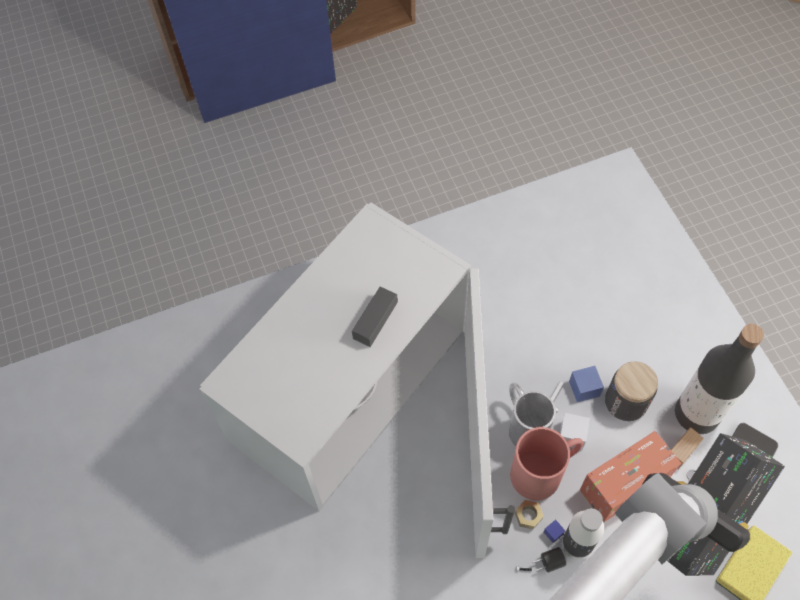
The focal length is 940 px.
(1) Farther one, the point at [10, 195] or the block seen at [687, 445]?
Solution: point at [10, 195]
(2) Estimate depth: the point at [503, 10]. In centimeters, please. Number only.
Solution: 286
(3) If I'm looking through this camera, how far away is the point at [114, 290], in centimeters? Number only.
Solution: 243
(4) Estimate depth: the cube seen at [554, 531]. In centimeters, please. Number only.
Solution: 146
(5) Guess how far the point at [484, 554] is from the lens. In centimeters, please. Number only.
Solution: 144
